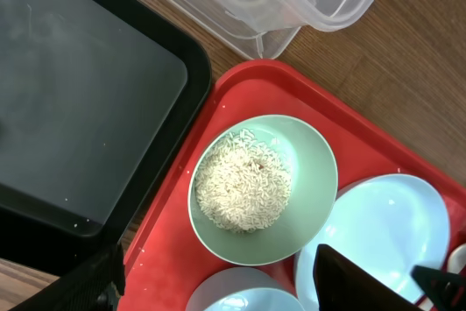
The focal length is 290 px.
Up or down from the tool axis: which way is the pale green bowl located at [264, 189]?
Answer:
Down
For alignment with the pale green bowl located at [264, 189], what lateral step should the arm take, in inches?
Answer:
Right 1.5 in
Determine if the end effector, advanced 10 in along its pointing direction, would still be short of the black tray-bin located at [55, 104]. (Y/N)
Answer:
N
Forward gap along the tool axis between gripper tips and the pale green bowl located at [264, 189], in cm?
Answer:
13.8 cm
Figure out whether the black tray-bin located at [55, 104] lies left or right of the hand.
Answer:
Left
